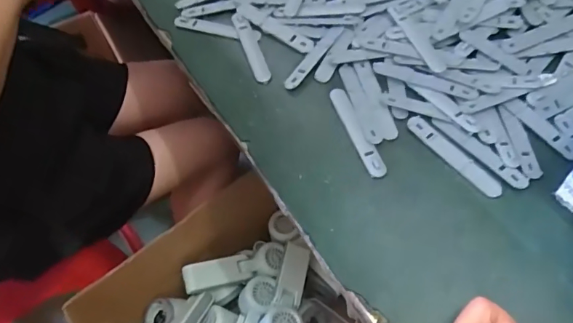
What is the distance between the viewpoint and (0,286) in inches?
25.11

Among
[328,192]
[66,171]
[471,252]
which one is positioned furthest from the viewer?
[66,171]

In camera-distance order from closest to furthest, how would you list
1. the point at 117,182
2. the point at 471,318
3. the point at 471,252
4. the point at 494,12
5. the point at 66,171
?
the point at 471,318 → the point at 471,252 → the point at 494,12 → the point at 66,171 → the point at 117,182

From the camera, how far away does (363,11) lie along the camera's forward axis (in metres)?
0.474

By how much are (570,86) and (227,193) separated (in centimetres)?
51.2

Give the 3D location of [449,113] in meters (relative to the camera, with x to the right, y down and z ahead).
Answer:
(0.142, -0.042, 0.404)

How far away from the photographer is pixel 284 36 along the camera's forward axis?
1.545 ft

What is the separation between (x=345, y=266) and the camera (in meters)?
0.351

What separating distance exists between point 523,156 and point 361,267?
0.165 m

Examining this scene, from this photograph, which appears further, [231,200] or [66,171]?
[231,200]

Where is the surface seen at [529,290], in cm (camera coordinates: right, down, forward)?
(17.4, 9.2, 32.7)

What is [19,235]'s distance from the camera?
596 mm

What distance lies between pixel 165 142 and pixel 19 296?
0.984 ft

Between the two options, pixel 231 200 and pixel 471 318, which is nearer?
pixel 471 318

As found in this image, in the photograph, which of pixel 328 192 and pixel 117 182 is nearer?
pixel 328 192

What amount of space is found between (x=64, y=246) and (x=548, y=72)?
636 mm

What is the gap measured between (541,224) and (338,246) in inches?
6.19

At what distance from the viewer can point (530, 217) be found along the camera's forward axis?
14.03 inches

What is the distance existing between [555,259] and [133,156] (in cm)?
59.6

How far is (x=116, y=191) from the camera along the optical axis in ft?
2.341

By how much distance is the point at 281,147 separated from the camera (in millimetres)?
406

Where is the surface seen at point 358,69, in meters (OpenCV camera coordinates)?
(0.068, -0.087, 0.441)

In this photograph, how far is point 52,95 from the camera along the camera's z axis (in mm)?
576
